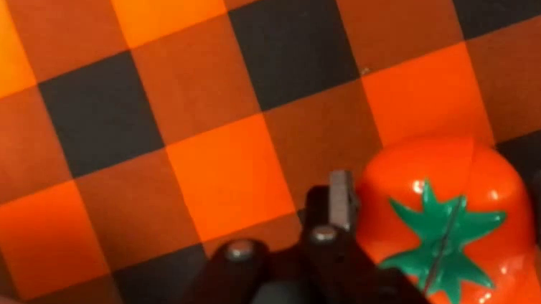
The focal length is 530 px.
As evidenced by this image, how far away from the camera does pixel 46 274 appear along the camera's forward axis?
0.243m

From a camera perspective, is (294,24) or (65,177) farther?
(65,177)

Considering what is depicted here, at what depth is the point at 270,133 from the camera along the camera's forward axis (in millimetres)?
216

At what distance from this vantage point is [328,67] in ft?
0.682

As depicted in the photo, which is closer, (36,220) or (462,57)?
(462,57)

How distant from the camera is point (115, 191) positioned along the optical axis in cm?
23.1

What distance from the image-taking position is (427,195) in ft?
0.487

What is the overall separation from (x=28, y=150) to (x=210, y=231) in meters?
0.082

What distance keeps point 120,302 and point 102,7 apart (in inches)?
4.87

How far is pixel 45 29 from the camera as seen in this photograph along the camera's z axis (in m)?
0.226

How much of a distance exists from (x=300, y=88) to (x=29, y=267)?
0.140 metres

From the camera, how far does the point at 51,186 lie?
23.6 cm

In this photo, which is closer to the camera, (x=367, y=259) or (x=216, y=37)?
(x=367, y=259)

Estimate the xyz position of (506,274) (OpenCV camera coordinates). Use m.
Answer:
(0.067, 0.035, 0.144)

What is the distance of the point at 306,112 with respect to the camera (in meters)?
0.212

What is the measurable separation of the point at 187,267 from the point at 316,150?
0.074 m

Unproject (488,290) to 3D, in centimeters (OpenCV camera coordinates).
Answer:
(6.1, 3.9, 14.2)

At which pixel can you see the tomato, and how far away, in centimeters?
[445,236], 14.5 centimeters
